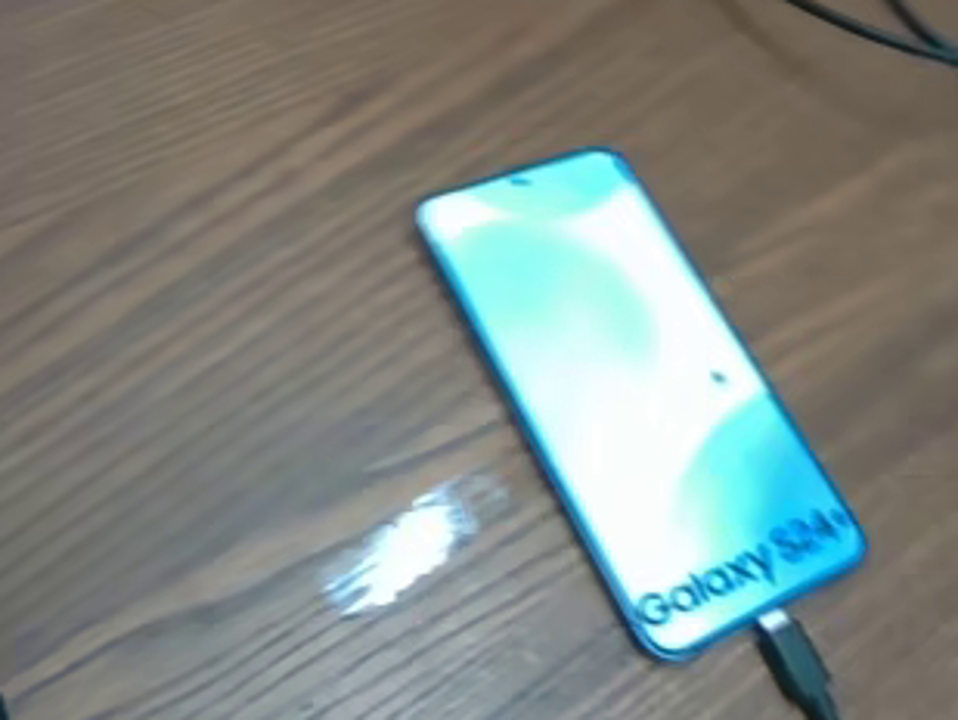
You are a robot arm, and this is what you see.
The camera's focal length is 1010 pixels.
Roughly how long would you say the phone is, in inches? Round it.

6 in

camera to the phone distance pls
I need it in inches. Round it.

12 in

